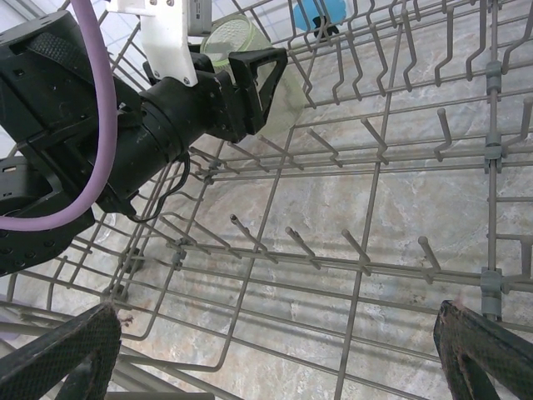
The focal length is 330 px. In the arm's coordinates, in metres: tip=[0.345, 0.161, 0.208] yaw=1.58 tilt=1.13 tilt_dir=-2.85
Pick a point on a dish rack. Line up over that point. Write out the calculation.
Dish rack: at (293, 277)
Going straight down, the gripper lands at: (413, 381)
Gap right in the image ≈ -0.093 m
Gap up in the image ≈ 0.097 m
Image right, in the arm's axes = (cos(yaw), sin(yaw)) = (cos(1.58), sin(1.58)) = (-0.009, 1.000)
Image up, in the arm's axes = (-sin(yaw), cos(yaw)) = (-1.000, -0.009)
Move = gap right * image right + gap up * image up = -0.093 * (-0.009, 1.000) + 0.097 * (-1.000, -0.009) = (-0.096, -0.094) m
Goal = tip + move = (0.345, 0.161) + (-0.096, -0.094) = (0.249, 0.067) m
Length of the move = sqrt((-0.096)^2 + (-0.094)^2) = 0.134 m
Lined up already (within 0.02 m)? 0.134 >= 0.02, so no
